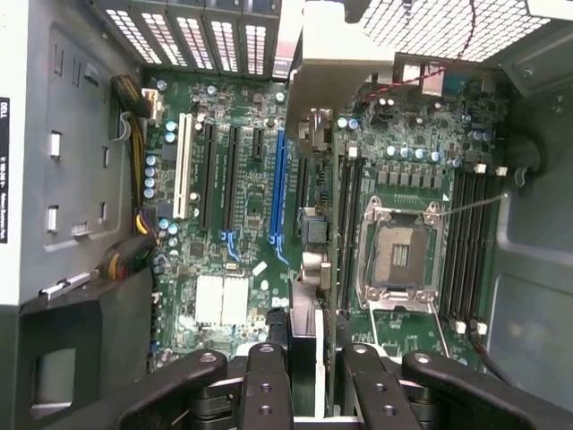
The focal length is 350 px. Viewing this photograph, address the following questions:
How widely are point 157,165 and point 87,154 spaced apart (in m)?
0.084

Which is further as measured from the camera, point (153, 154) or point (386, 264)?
point (386, 264)

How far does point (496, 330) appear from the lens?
1.054 feet

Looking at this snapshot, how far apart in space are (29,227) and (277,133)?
198 millimetres

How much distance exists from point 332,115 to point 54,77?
0.148 m

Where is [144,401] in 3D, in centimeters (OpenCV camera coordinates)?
(-3.2, 4.2, 8.0)

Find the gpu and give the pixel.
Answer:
(310,116)

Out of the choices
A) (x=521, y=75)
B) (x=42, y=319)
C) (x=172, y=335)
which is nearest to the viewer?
(x=42, y=319)

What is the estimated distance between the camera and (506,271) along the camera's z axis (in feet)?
1.034

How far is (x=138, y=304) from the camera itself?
0.844 ft

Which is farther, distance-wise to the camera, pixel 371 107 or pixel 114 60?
pixel 371 107

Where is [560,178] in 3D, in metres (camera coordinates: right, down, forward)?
(0.210, -0.031, 0.267)

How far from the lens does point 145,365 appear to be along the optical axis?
0.293 metres

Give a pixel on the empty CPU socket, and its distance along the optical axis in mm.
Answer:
[401, 250], 321 mm

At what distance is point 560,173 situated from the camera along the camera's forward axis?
26.7cm

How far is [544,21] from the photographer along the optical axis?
0.210 m

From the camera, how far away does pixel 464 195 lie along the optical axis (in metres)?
0.320

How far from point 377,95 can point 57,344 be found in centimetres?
29.1

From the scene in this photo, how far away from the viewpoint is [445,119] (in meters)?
0.318
